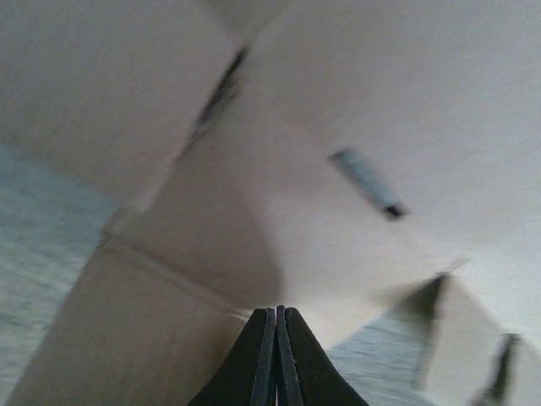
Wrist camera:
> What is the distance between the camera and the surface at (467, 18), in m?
I'd say 0.08m.
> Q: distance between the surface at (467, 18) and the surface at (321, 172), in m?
0.05m
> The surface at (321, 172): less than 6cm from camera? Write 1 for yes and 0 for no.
0
